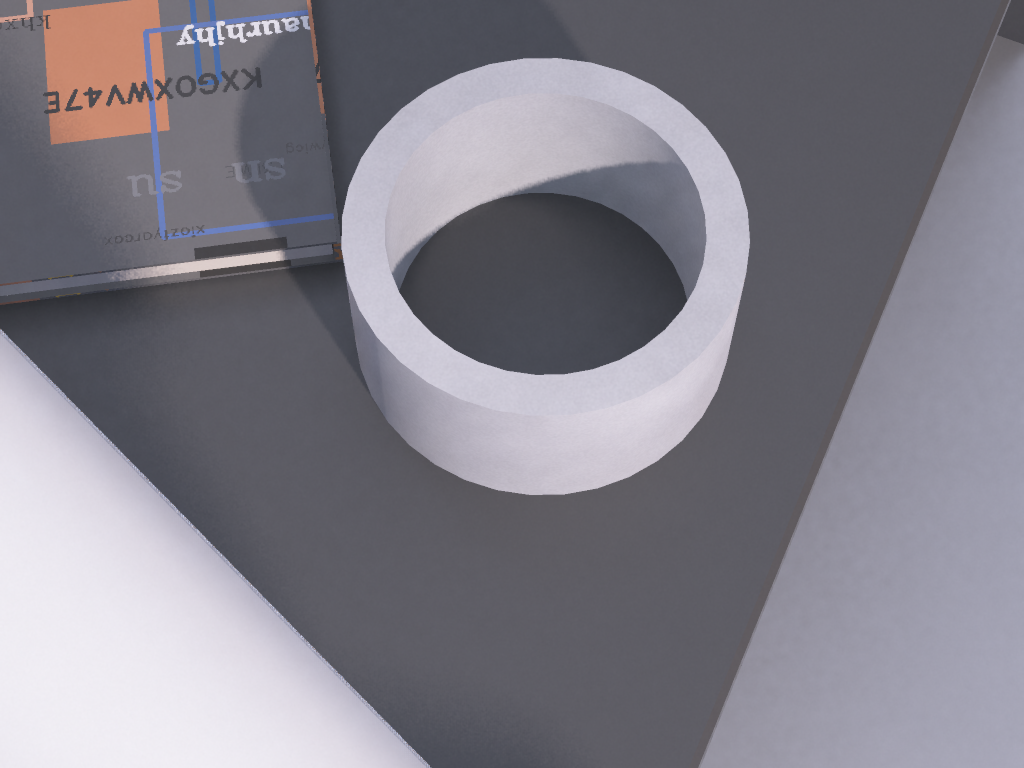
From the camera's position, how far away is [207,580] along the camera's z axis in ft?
0.705

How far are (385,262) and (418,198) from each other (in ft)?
0.126

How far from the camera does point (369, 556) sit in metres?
0.507

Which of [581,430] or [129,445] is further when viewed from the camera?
[129,445]

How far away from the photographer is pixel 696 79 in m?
0.566

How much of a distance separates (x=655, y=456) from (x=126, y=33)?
18.3 cm

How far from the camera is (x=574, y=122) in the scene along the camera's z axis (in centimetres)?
51.7

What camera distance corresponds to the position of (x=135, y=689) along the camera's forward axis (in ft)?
0.666

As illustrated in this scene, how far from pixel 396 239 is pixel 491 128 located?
36 mm

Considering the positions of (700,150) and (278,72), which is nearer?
(700,150)

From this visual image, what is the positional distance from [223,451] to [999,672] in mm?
719

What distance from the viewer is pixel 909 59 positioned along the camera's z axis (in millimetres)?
568

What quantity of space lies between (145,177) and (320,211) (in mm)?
47

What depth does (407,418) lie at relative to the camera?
19.86 inches

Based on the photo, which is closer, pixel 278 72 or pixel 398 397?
pixel 398 397

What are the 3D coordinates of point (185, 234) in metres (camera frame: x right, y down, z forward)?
(-0.083, -0.038, 0.532)

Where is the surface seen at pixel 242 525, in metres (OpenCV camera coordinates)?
(-0.066, 0.035, 0.511)

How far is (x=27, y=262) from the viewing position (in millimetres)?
528

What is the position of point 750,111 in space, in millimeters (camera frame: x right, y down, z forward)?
(64, -74, 561)

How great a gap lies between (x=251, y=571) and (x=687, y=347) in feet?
0.394

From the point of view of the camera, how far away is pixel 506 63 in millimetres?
510
